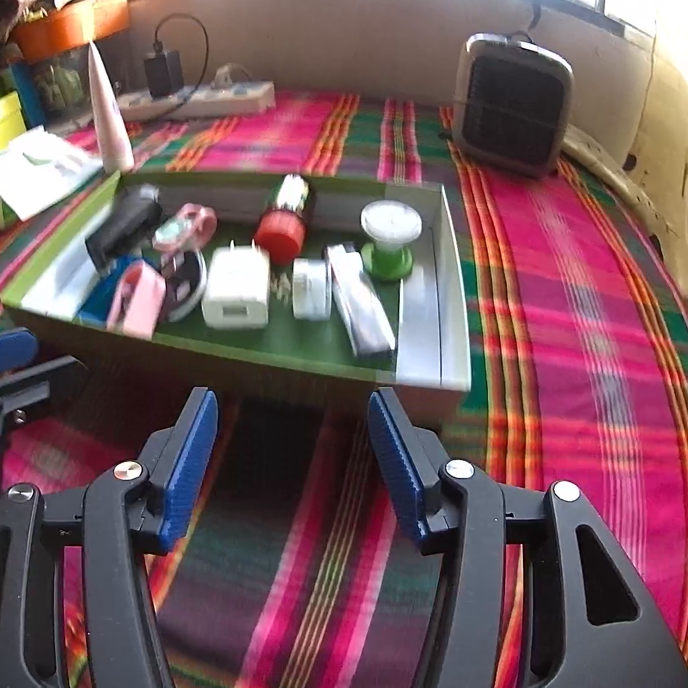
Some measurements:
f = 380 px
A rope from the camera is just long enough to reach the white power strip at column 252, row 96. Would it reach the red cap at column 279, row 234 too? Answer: yes
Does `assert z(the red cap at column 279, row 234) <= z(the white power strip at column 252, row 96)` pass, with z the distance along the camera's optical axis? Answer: yes
